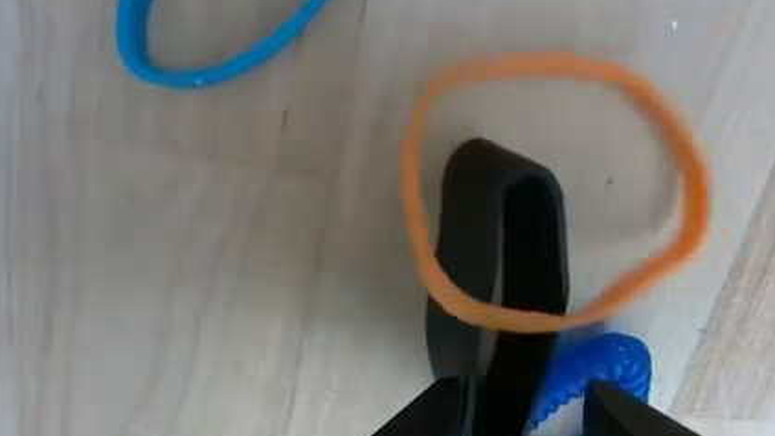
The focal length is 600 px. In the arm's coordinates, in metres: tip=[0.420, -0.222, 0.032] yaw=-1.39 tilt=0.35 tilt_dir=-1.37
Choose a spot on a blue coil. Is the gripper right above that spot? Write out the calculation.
Blue coil: at (606, 357)
Spot straight below the gripper: (514, 400)
Offset right in the picture: about 0.028 m
Offset up in the picture: about -0.001 m
Picture right, in the arm's axes = (cos(yaw), sin(yaw)) = (cos(-1.39), sin(-1.39)) = (0.180, -0.984)
Picture up, in the arm's axes = (-sin(yaw), cos(yaw)) = (0.984, 0.180)
Move = offset right * picture right + offset up * picture up = 0.028 * (0.180, -0.984) + (-0.001) * (0.984, 0.180) = (0.004, -0.028) m
Goal = tip + move = (0.420, -0.222) + (0.004, -0.028) = (0.424, -0.250) m
Length of the move = sqrt(0.004^2 + (-0.028)^2) = 0.028 m
Lined up (within 0.02 m)? 0.028 >= 0.02, so no
